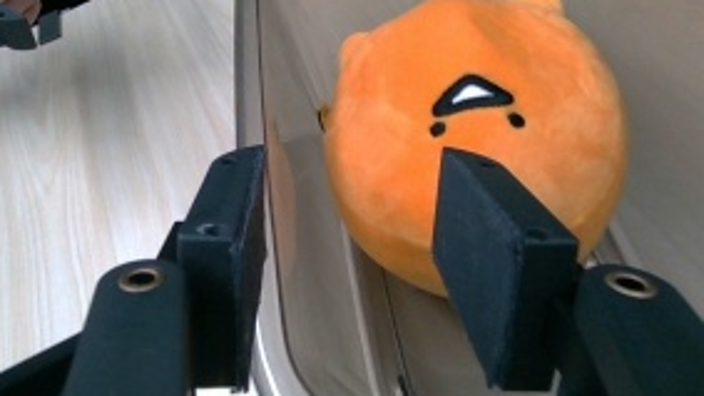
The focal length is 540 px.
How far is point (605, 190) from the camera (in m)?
0.184
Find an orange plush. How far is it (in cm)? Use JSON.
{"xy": [476, 75], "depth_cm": 19.1}
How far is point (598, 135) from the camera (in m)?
0.186
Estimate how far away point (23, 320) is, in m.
0.312
